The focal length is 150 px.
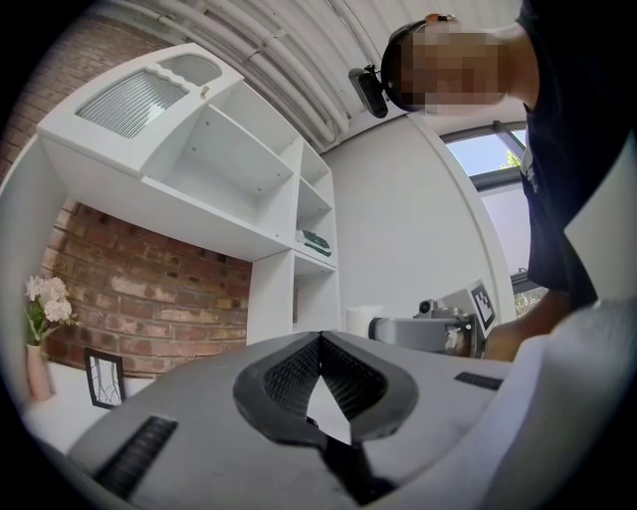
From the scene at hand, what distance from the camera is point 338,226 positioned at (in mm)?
1154

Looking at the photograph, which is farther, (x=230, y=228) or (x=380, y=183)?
(x=380, y=183)

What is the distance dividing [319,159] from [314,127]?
70.9 centimetres

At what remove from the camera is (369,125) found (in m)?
1.217

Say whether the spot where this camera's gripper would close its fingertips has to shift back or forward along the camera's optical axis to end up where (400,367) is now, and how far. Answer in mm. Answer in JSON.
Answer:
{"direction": "back", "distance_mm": 60}

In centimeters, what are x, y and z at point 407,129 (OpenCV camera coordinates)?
(81.3, -115.8, 103.4)

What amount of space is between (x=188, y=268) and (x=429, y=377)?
2.138 ft

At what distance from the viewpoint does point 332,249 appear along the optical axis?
2.327ft

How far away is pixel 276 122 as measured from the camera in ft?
1.933

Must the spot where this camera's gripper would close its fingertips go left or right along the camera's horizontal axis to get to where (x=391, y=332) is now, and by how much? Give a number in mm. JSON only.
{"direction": "right", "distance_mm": 56}

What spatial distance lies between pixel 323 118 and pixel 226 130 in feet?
4.767

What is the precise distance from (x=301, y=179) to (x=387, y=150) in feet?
3.348

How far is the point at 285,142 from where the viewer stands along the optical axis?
2.310 ft

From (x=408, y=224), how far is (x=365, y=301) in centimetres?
54.9

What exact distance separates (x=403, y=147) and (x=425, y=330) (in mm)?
1460

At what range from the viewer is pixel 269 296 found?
0.472 m

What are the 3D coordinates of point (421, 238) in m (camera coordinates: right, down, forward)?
(0.602, -0.095, 0.788)

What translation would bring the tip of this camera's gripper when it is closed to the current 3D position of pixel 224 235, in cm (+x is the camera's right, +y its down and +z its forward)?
(-27.1, -10.6, 26.2)

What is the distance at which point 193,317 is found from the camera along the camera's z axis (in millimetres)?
416

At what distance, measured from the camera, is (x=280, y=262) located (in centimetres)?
48.3

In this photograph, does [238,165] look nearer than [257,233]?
No

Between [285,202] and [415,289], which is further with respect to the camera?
[415,289]

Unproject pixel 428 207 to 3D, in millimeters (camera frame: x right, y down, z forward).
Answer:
(684, -296, 803)

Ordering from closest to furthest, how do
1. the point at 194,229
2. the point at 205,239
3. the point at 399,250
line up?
the point at 194,229
the point at 205,239
the point at 399,250

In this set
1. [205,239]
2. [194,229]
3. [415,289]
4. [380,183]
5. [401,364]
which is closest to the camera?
[401,364]

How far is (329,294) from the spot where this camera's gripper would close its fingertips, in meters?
0.562

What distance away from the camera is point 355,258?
3.268 feet
